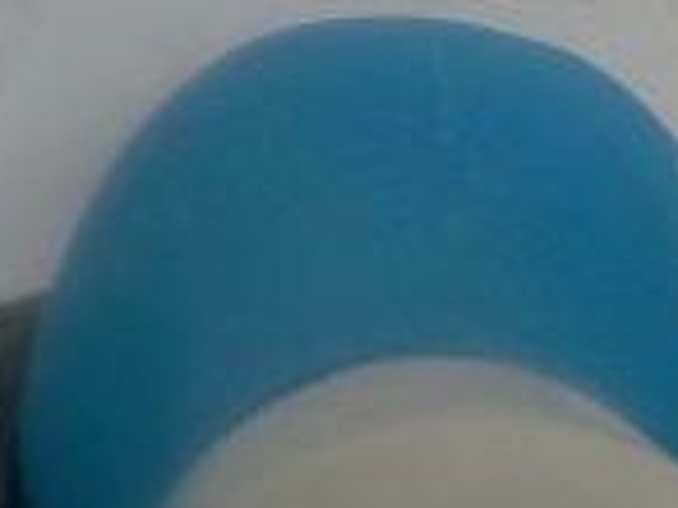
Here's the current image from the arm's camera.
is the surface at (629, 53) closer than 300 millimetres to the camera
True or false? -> true
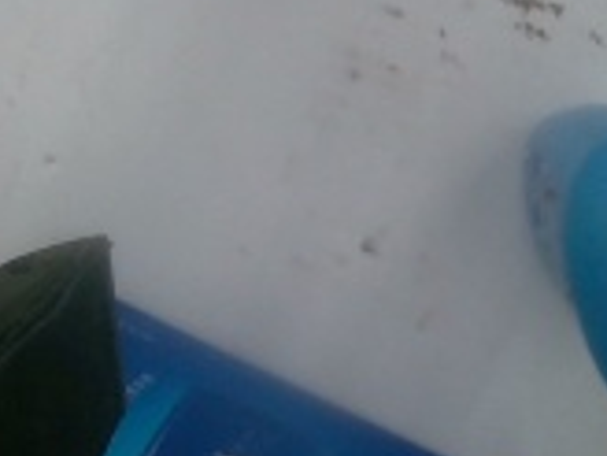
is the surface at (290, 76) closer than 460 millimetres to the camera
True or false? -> true
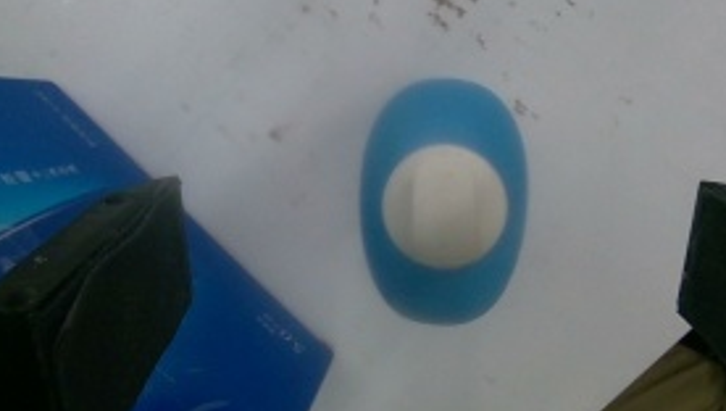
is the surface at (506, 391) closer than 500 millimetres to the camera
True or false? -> true
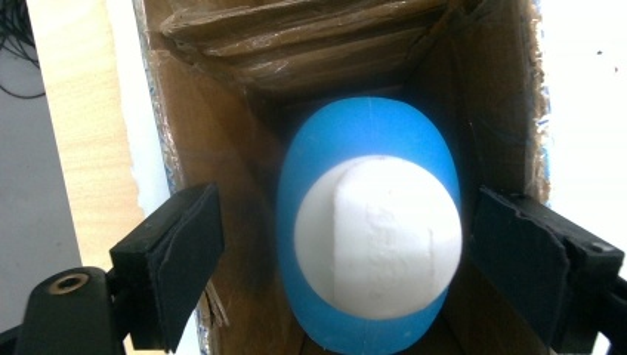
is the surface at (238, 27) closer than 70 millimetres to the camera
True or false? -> false
